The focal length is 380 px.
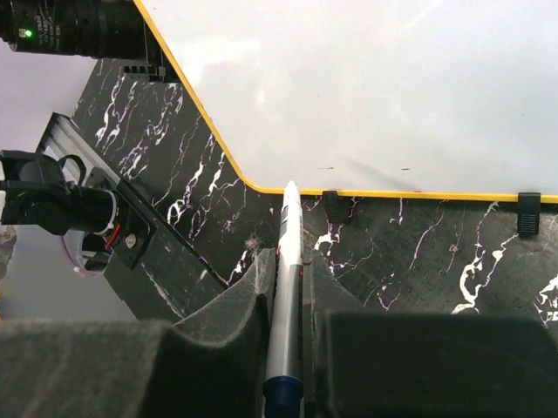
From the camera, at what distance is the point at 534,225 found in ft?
0.792

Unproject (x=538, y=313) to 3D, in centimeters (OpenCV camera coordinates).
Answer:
(18.0, 7.3, 24.5)

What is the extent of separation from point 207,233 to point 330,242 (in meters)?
0.165

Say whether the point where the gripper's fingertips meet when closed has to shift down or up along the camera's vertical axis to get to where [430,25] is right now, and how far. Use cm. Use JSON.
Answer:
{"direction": "up", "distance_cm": 11.7}

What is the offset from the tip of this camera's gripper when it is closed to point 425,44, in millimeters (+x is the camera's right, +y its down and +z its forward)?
(76, -110, 53)

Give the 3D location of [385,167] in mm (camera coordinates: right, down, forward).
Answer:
(81, -31, 281)

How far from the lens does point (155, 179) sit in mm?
532

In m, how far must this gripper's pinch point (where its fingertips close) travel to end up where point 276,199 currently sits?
0.253

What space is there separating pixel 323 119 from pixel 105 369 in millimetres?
257

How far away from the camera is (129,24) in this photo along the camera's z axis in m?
0.374

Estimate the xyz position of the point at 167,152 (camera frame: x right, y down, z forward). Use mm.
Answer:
(-149, -76, 527)

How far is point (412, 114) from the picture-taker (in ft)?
0.779

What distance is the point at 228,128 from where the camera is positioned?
32.5 centimetres

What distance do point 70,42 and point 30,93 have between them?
436mm

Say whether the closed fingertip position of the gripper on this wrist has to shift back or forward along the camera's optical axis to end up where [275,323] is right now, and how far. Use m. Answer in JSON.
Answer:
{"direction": "back", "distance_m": 0.054}

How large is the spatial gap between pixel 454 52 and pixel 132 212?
464mm

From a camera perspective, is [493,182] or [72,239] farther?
[72,239]

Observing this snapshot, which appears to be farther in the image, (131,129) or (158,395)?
(131,129)

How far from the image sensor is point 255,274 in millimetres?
113

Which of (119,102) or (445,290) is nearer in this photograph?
(445,290)

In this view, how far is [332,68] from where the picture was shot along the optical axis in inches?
9.43

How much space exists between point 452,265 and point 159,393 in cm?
29.2

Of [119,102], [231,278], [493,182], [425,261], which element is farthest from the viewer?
[119,102]

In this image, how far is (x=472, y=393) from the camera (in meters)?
0.029

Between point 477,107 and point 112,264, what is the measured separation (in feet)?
1.683

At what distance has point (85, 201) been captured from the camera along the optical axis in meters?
0.522

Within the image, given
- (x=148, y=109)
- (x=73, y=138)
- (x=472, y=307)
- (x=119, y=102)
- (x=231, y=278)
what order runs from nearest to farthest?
(x=472, y=307) < (x=231, y=278) < (x=148, y=109) < (x=119, y=102) < (x=73, y=138)
